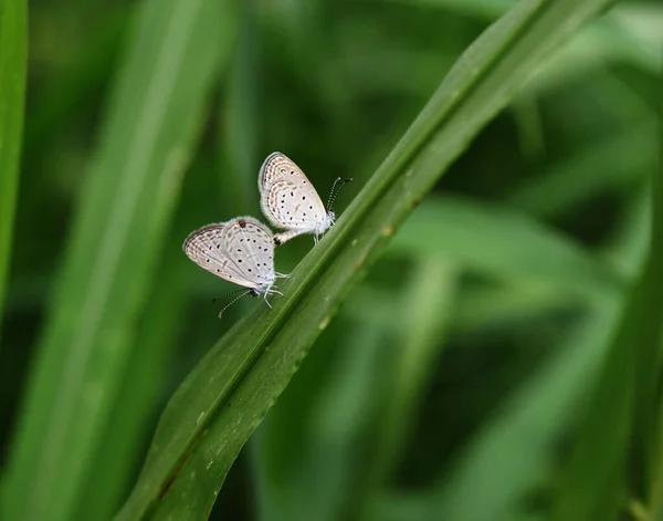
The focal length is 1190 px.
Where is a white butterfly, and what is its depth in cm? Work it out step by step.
Position in the image: (237, 254)
Endpoints: (193, 231), (285, 277)
Size in the image = sqrt((285 - 193)^2 + (277 - 231)^2) = 103 px
Physical size ≈ 1.2 cm
Depth = focal length * physical size / size in the image = 1190 * 1.2 / 103 = 13.9 cm
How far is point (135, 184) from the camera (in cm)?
19.9
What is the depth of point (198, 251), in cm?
14.4
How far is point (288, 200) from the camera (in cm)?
15.3
